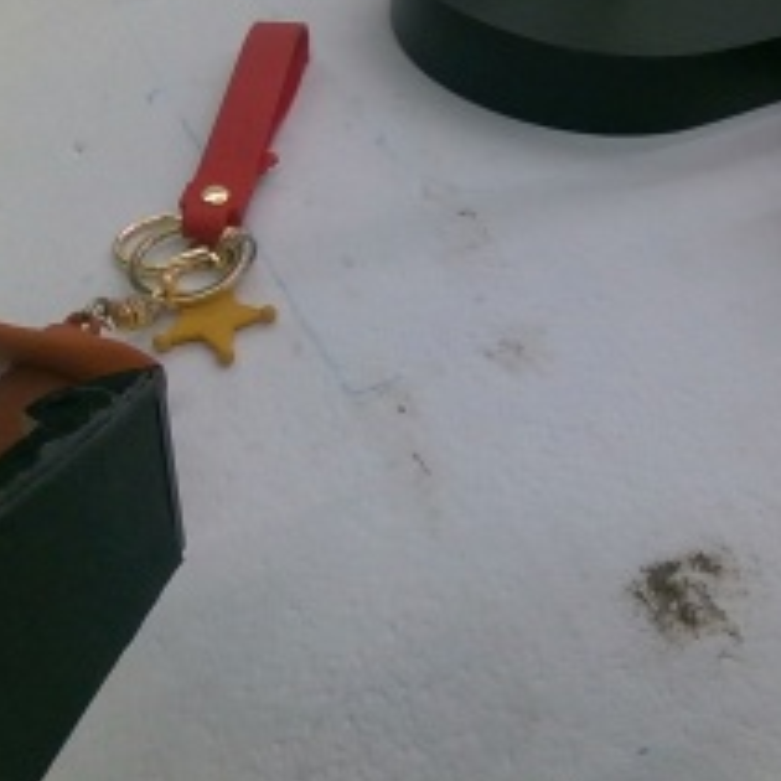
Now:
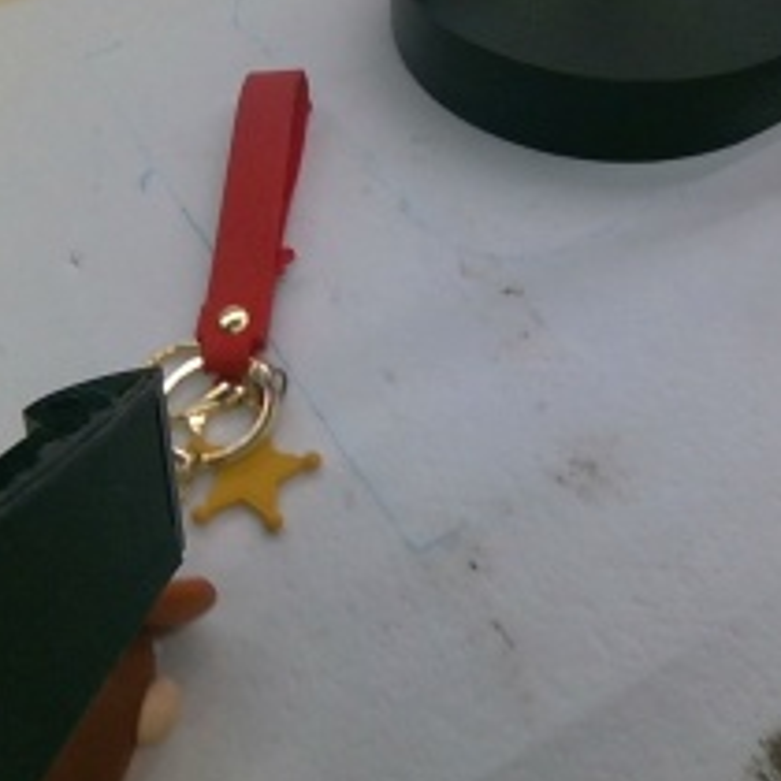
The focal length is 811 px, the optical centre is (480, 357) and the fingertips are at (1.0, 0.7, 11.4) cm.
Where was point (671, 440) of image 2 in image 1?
[592, 337]
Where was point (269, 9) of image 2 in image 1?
out of view
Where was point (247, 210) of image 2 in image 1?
[240, 119]
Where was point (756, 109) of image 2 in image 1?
[701, 101]
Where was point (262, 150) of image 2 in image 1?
[260, 78]
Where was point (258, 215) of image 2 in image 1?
[249, 124]
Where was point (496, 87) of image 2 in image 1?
[475, 54]
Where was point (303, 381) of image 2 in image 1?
[269, 255]
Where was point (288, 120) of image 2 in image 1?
[287, 59]
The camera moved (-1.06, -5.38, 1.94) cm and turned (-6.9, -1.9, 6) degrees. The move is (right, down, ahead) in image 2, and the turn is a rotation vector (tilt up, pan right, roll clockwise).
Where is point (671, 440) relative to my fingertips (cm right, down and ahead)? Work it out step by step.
In image 1: (592, 337)
Lens distortion: small
Without the rotation = (592, 337) rotated by (6.9, 1.9, -6) degrees = (613, 225)
Parallax in y = 225 - 440 = -215 px
Pixels from centre = 225 - 357 = -132 px
Depth = (focal length · move down - pixels from centre · move ahead) / parallax = (811 · (-5.38) - (-132) · 1.94) / (-215) = (-4363.18 - (-256.08)) / (-215) = -4107.1 / (-215) = 19.1 cm
Right of the camera = (x - centre x) · depth / focal length = (671 - 480) · 19.1 / 811 = 4.5 cm
Down from the camera = (y - centre y) · depth / focal length = (440 - 357) · 19.1 / 811 = 2.0 cm
Offset = (right, down, depth) - fingertips = (4.5, 2.0, 19.1) - (1.0, 0.7, 11.4) = (3.5, 1.3, 7.7) cm
If I closed now, would that point be between the fingertips? no
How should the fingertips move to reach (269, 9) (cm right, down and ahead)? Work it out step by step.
In image 1: out of view, so can't triangulate
Depth ≈ 28.8 cm
Right of the camera = (x - centre x) · depth / focal length = (269 - 480) · 28.8 / 811 = -7.5 cm
Down from the camera = (y - centre y) · depth / focal length = (9 - 357) · 28.8 / 811 = -12.4 cm
Offset = (right, down, depth) - fingertips = (-7.5, -12.4, 28.8) - (1.0, 0.7, 11.4) = (-8.5, -13.1, 17.4) cm
If I closed now, would that point be between the fingertips? no
